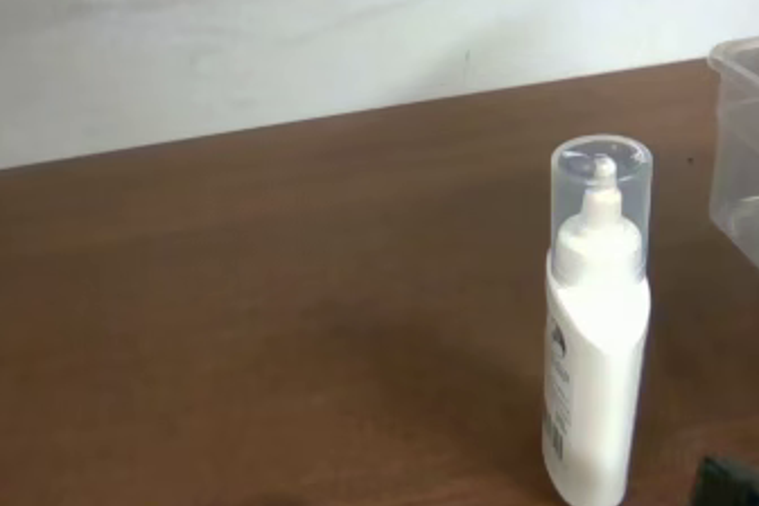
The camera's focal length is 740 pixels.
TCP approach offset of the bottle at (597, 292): 12.5 centimeters
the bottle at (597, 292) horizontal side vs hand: right
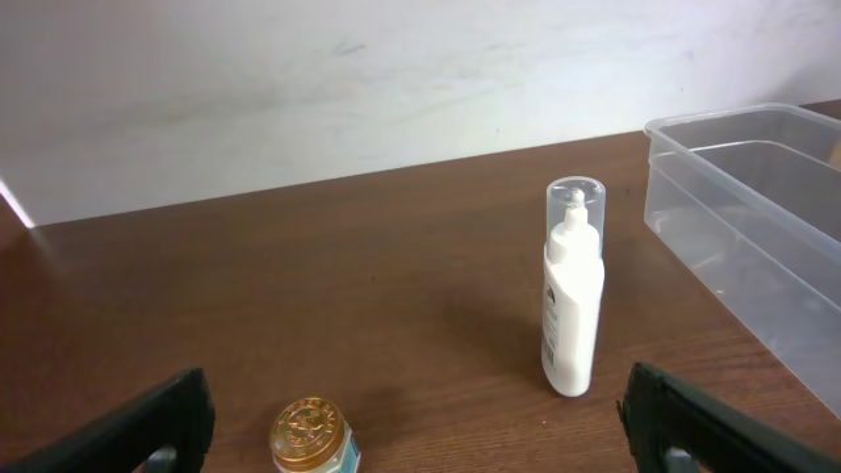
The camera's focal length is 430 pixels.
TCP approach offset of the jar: 8.2 centimeters
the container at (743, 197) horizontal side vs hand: right
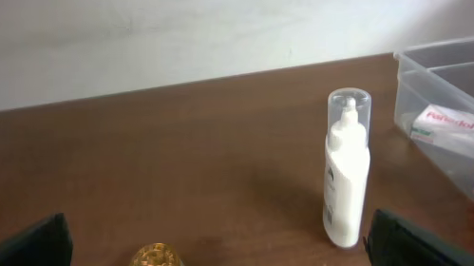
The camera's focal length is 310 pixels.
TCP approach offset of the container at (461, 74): 31.3 centimeters
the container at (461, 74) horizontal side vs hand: right
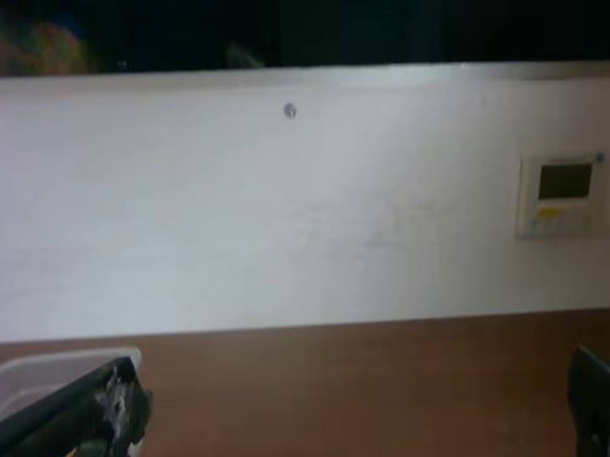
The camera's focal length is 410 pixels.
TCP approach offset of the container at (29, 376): 23.1 centimeters
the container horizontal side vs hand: left
